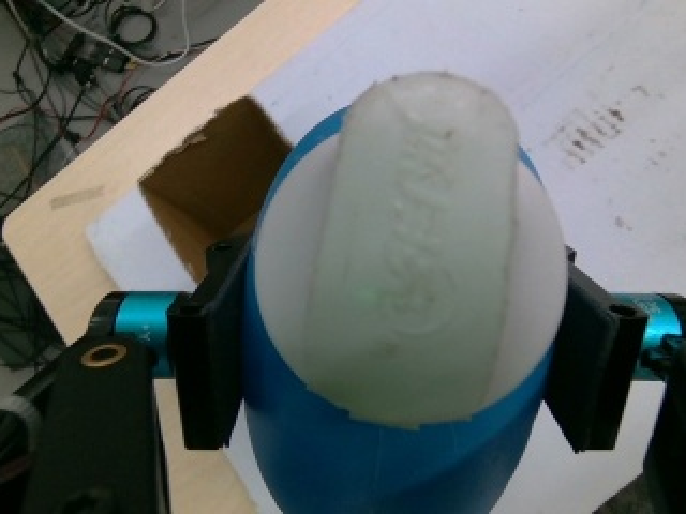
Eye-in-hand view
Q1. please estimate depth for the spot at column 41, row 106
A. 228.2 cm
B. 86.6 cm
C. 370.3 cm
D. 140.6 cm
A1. D

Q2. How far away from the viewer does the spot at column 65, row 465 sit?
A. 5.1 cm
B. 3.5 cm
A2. A

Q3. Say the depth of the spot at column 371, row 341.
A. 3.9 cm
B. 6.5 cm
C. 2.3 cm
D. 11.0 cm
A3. B

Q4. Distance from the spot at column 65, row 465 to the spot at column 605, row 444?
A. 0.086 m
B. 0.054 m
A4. A

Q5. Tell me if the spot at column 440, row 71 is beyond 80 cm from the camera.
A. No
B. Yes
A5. A

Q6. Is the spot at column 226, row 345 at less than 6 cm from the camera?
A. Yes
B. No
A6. B

